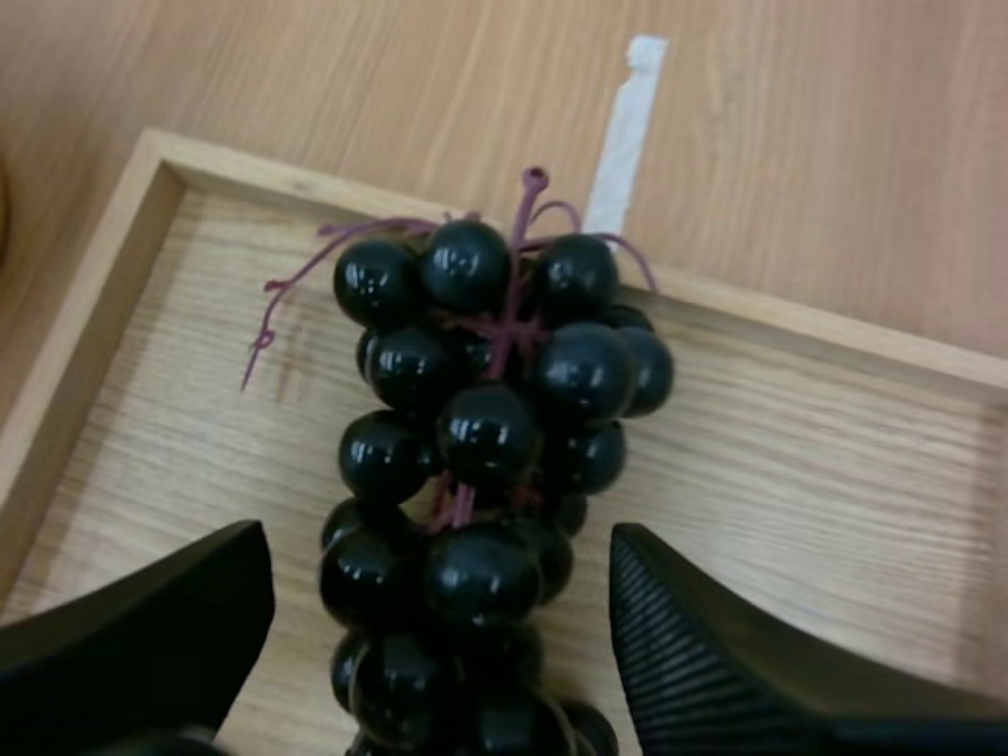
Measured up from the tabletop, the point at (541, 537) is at 47mm.
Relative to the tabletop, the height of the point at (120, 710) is 92mm.
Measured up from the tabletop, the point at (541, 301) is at 43mm.
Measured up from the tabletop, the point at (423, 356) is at 46mm.
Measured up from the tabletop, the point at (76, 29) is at 0mm.
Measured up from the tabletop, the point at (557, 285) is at 46mm.
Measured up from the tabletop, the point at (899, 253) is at 0mm.
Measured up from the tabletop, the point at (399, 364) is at 46mm.
